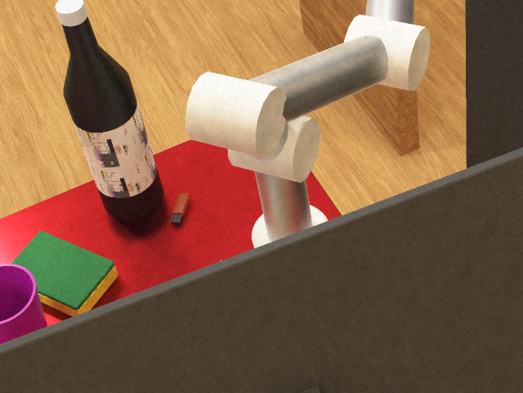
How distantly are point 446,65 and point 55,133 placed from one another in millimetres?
1007

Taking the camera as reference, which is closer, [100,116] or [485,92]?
[100,116]

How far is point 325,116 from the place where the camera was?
9.195 feet

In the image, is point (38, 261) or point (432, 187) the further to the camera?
point (38, 261)

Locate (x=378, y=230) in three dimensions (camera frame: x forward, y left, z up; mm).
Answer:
(758, -78, -23)

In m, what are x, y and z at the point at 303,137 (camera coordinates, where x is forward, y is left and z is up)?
(1.150, -0.043, 0.060)

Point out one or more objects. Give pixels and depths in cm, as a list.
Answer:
- plug (181, 208): 136.5 cm

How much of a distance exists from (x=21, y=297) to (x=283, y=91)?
388 mm

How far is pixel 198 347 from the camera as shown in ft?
2.549

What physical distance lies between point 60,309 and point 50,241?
89mm

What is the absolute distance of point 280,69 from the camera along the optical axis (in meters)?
1.111

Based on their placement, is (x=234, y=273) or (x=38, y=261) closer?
(x=234, y=273)

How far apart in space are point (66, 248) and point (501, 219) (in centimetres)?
66.2

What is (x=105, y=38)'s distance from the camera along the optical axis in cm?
312.2

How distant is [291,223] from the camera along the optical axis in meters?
1.239

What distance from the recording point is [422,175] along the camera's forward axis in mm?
2630

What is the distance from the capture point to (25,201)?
108.30 inches

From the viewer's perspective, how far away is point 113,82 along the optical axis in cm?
123.8
